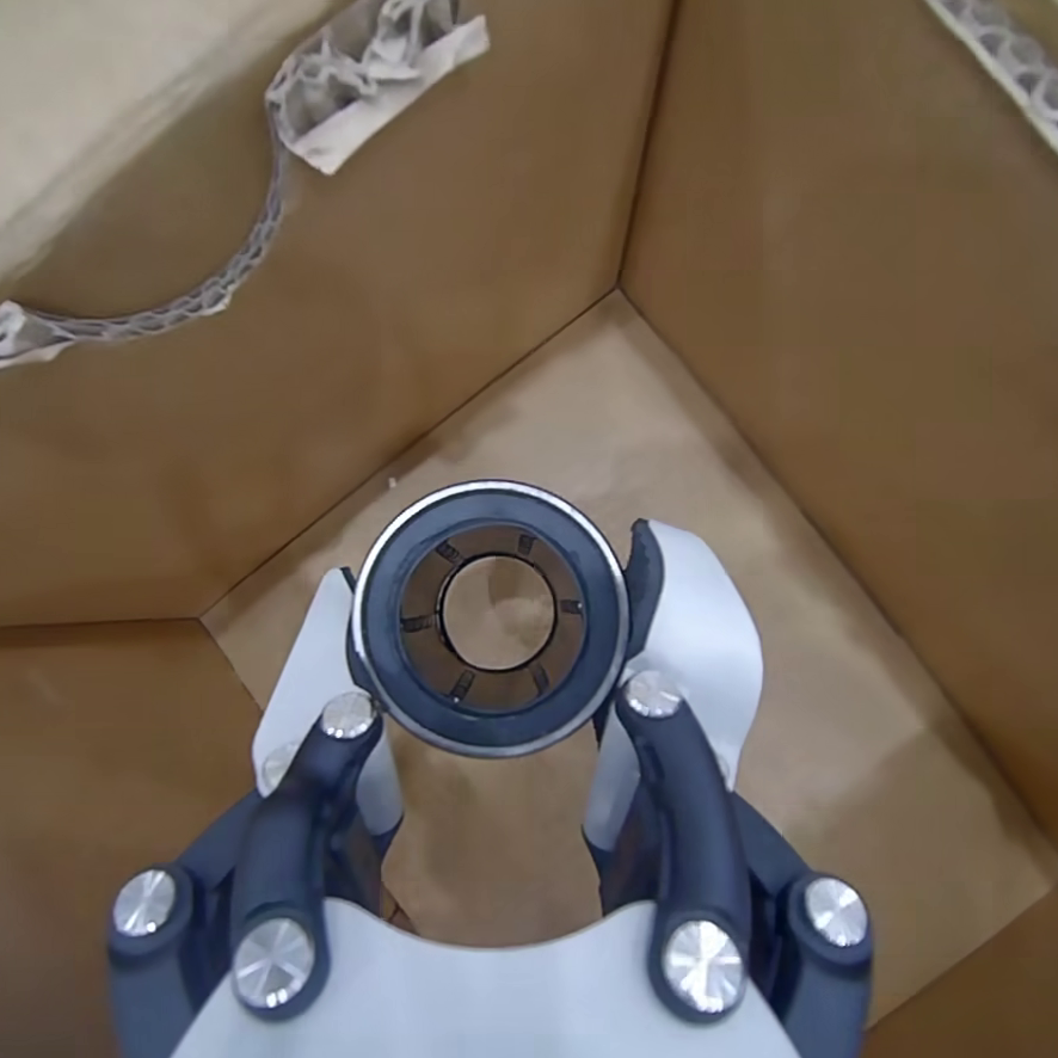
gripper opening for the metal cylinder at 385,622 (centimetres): 4.7
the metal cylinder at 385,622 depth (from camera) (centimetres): 10.0
